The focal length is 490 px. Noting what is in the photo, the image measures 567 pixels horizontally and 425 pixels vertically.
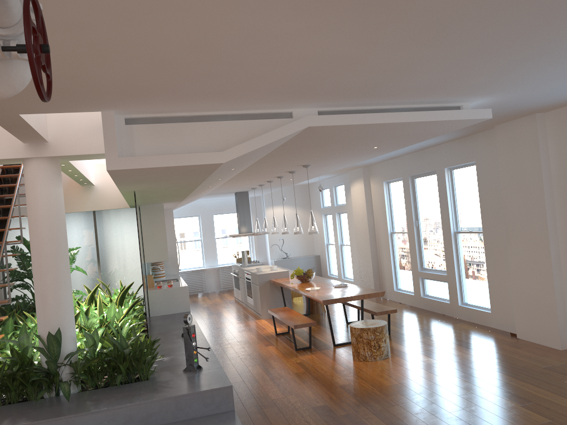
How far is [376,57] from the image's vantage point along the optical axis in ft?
9.94

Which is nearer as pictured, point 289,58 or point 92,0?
point 92,0

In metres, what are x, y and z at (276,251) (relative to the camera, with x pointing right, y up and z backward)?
(-0.20, -1.08, -13.66)

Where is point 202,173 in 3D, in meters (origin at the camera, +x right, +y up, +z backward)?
(-0.74, 0.35, -4.49)

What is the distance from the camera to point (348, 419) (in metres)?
4.27

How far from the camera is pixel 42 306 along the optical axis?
456 centimetres

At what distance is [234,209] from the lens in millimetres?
13947

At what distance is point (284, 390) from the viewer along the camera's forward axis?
517cm

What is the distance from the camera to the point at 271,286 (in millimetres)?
9146

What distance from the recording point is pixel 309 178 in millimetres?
9465

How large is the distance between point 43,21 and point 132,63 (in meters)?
1.44

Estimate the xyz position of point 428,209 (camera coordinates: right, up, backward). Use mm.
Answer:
(2439, 47, -8322)

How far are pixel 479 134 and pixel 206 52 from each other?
5187 mm

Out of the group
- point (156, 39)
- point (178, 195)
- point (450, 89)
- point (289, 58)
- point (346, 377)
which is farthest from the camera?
point (178, 195)

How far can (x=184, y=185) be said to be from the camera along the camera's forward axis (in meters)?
5.48

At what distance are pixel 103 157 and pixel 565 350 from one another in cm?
545

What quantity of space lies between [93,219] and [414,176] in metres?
5.71

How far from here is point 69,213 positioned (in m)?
8.69

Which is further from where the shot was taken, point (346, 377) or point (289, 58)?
point (346, 377)

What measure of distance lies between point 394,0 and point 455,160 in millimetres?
5534

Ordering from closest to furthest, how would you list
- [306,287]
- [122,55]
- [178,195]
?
[122,55] < [178,195] < [306,287]

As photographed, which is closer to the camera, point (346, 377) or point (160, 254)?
point (346, 377)

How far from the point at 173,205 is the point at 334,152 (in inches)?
180
